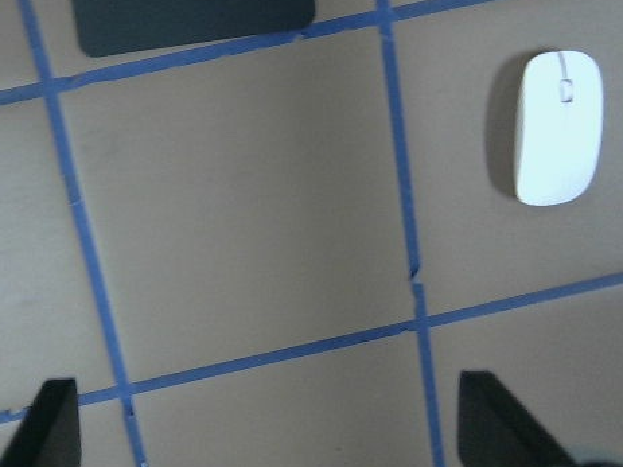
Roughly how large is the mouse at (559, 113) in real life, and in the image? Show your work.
Real span ≈ 11.2 cm
Endpoints: (555, 203), (563, 52)
Span in pixels = √((563 − 555)² + (203 − 52)²) = 151 px
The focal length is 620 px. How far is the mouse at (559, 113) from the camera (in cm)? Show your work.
Depth = focal length × real span / span in pixels = 620 × 11.2 / 151 = 46.0 cm
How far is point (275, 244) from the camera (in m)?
0.469
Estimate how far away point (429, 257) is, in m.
0.480
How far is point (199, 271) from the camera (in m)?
0.470
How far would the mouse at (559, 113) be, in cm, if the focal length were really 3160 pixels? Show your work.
Depth = focal length × real span / span in pixels = 3160 × 11.2 / 151 = 234.4 cm
